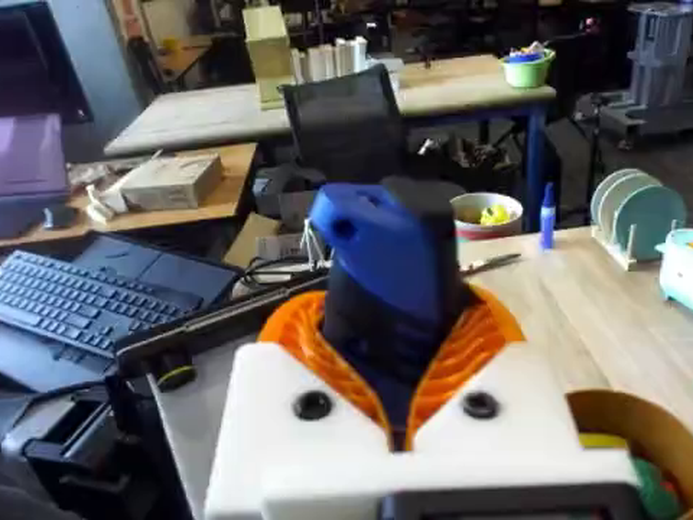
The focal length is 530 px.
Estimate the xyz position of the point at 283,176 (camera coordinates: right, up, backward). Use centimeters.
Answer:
(-18.2, 24.5, -157.0)

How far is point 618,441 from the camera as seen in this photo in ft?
1.61

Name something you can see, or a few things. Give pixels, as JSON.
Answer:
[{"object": "screwdriver", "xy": [383, 275]}]

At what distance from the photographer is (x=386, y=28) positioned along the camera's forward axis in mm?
4220

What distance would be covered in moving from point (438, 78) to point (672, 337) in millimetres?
2387

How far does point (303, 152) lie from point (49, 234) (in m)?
0.99

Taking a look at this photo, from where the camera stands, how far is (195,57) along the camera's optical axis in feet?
15.94

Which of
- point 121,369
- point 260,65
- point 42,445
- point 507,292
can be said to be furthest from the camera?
point 260,65

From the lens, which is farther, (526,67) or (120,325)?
(526,67)

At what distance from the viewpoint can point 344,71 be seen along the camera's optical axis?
258.6 centimetres

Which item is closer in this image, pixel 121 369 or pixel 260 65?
pixel 121 369

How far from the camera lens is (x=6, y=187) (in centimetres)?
190.1

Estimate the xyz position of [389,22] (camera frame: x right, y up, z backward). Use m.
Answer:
(0.351, 1.949, -4.291)

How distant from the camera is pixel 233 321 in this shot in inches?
11.57

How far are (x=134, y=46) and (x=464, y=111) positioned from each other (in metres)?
2.43

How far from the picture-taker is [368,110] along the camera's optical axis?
2.24 meters

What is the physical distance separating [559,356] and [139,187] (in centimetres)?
133.7

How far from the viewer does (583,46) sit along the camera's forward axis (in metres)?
3.99
